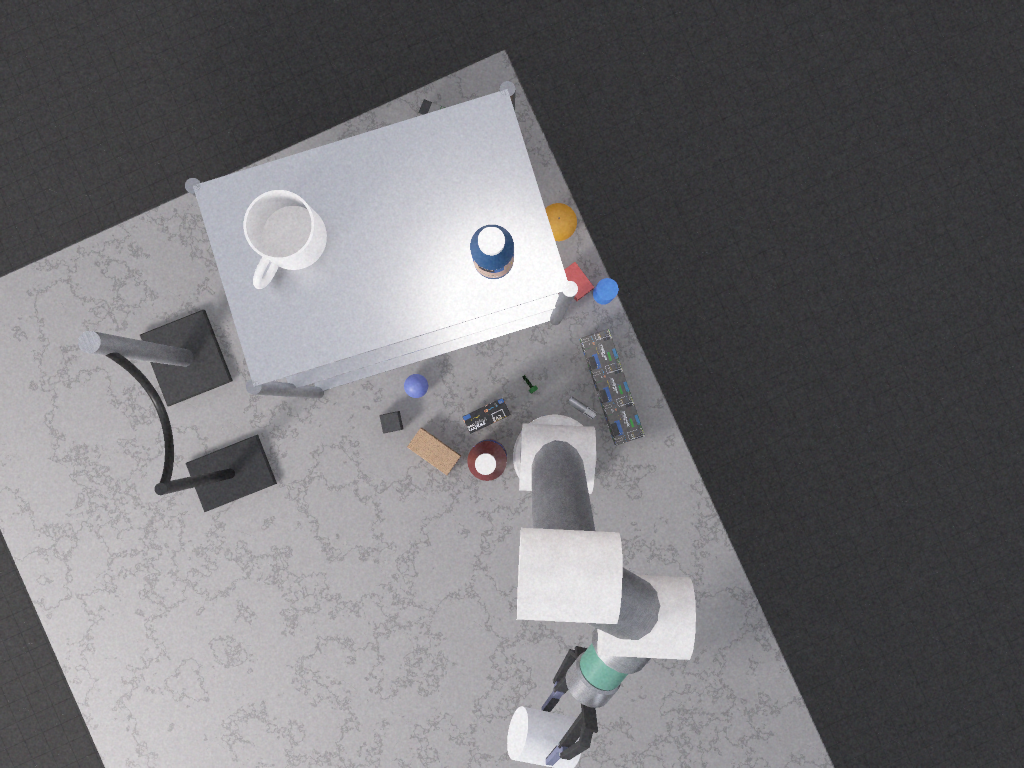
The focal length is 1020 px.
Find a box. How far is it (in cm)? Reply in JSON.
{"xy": [486, 415], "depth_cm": 161.2}
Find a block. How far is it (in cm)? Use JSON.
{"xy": [580, 280], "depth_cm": 167.1}
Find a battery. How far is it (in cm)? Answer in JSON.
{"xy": [582, 408], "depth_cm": 168.1}
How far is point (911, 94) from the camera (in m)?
2.44
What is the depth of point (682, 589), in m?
1.27
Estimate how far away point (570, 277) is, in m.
1.67
